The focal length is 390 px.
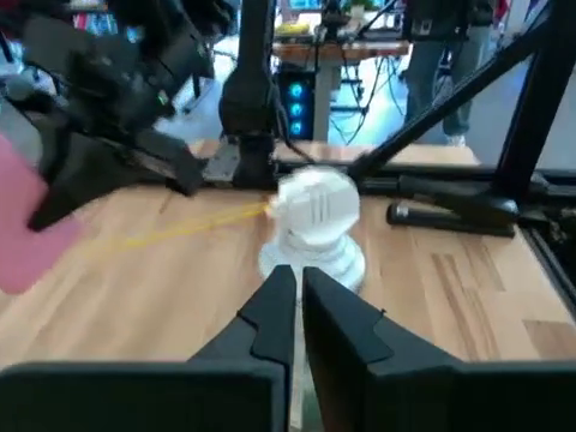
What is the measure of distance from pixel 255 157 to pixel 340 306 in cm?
52.0

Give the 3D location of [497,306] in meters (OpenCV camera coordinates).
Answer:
(0.216, 0.094, 0.413)

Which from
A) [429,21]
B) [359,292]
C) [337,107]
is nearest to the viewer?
[359,292]

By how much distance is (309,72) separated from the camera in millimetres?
2022

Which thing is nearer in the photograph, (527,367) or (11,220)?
(527,367)

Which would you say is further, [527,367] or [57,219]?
[57,219]

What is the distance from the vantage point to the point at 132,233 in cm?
51.5

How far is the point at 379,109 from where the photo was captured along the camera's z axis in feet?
9.674

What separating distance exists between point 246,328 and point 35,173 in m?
0.262

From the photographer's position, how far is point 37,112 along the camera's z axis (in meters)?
0.302

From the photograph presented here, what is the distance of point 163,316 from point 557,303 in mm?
411

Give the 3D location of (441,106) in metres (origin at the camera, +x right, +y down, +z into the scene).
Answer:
(0.193, -0.139, 0.504)

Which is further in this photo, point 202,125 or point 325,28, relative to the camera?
point 202,125

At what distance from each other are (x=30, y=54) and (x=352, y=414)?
287mm

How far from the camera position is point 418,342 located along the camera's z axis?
0.216 ft

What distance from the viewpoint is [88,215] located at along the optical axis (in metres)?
0.551

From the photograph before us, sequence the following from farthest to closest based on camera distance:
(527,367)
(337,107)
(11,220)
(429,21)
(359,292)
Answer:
(337,107)
(429,21)
(359,292)
(11,220)
(527,367)

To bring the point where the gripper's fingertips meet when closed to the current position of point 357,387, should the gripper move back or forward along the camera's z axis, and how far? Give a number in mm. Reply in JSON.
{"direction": "back", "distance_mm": 47}

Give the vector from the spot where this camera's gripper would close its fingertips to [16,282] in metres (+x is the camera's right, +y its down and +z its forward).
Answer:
(-0.203, 0.029, 0.161)

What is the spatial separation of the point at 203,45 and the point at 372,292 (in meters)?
0.301

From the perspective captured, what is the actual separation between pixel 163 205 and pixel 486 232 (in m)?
0.442

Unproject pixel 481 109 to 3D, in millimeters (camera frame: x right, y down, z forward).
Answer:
(1500, -825, 3105)

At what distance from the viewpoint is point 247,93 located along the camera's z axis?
52.1 centimetres

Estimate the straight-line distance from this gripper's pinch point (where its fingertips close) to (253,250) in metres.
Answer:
0.381

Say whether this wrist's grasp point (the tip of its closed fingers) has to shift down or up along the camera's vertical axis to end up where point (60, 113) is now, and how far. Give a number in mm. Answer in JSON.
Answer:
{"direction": "up", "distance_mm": 99}

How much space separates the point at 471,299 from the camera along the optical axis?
42.2 centimetres

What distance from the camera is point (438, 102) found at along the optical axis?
51.0 cm
